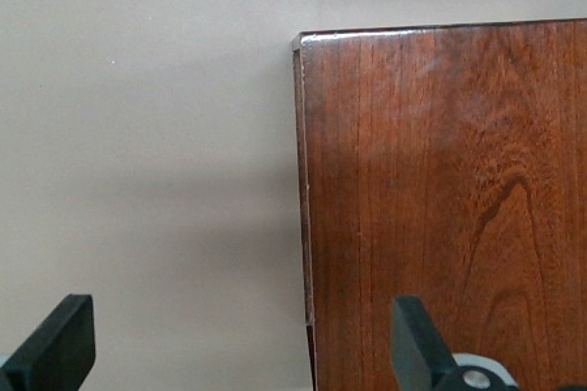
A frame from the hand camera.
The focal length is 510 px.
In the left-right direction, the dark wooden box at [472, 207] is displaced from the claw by 15.7 cm right.
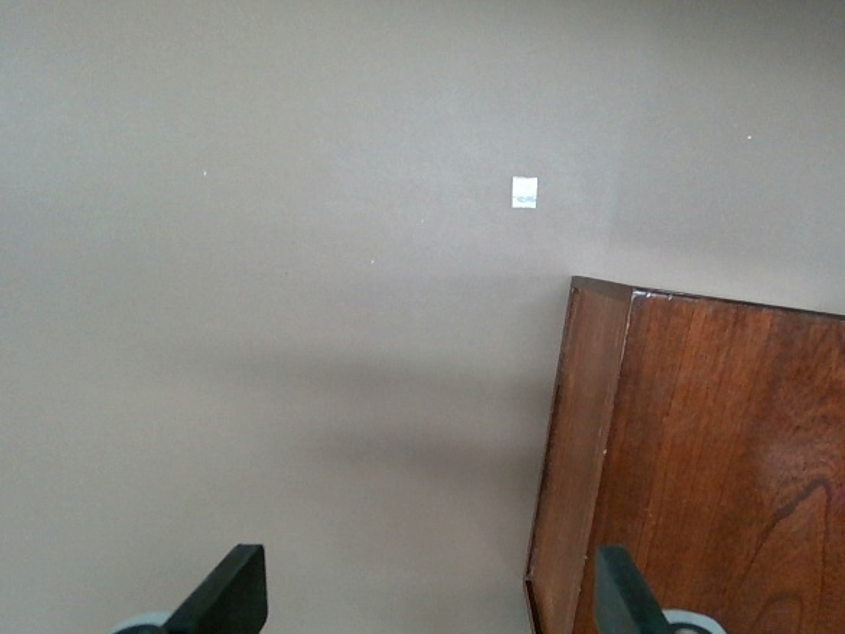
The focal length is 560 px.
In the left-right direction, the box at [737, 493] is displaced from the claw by 19.9 cm right.
